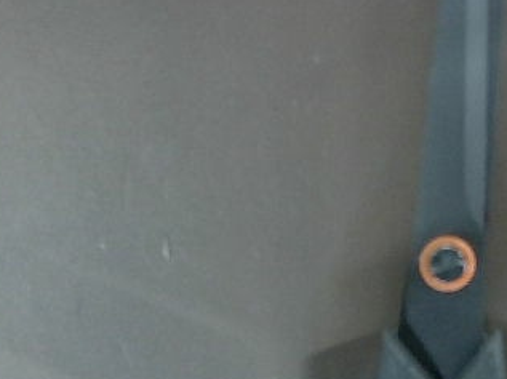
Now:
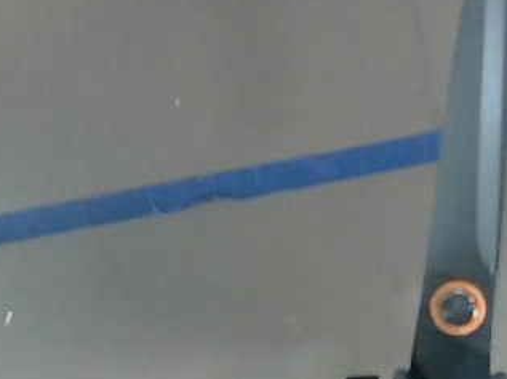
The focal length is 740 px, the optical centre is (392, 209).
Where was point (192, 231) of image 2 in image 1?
out of view
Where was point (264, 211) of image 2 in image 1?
out of view
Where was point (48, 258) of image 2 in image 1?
out of view
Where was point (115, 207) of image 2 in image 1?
out of view
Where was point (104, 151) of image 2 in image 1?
out of view
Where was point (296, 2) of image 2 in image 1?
out of view
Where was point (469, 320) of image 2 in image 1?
moved
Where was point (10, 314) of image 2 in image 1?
out of view
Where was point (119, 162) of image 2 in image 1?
out of view
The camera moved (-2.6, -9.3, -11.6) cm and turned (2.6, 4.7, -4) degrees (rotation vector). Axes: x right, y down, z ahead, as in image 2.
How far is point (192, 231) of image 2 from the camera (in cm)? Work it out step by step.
Match in image 1: out of view, so can't triangulate
Depth ≈ 24.8 cm
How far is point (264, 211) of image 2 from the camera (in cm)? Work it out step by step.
Match in image 1: out of view, so can't triangulate
Depth ≈ 24.7 cm
